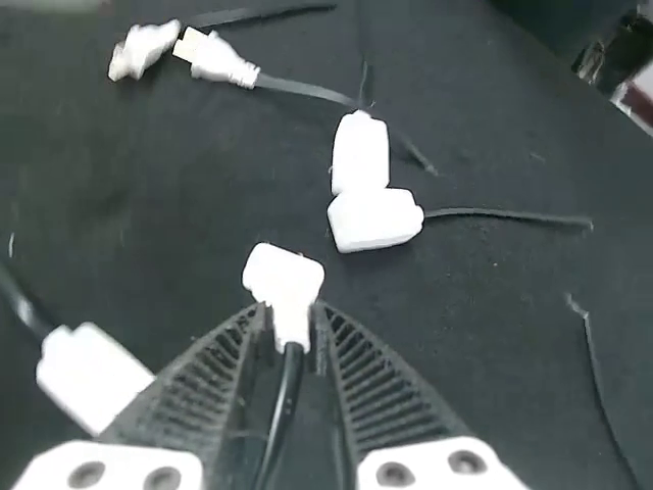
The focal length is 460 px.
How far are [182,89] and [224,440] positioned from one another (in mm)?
244

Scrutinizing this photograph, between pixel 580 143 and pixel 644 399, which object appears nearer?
pixel 644 399

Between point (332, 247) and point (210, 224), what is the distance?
69 mm

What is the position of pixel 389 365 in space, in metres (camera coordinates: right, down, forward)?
(0.014, 0.026, 0.096)

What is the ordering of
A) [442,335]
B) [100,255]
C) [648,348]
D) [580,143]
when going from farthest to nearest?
1. [580,143]
2. [648,348]
3. [442,335]
4. [100,255]

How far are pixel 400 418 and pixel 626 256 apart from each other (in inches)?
11.80

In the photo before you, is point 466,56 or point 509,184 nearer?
point 509,184

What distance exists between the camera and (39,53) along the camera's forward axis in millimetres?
267

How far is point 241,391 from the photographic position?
96 mm

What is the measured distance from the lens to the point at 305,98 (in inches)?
11.78

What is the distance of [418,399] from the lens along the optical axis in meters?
0.087

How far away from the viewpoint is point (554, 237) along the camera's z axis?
0.305 m

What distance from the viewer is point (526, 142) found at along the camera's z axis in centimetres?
33.0

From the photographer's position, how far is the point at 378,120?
28.2cm

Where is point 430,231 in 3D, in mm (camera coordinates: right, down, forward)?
(67, -5, 284)

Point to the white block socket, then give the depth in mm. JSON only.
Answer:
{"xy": [373, 219], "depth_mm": 255}

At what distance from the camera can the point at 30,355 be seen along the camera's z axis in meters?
0.209

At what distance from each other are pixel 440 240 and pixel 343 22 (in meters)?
0.173
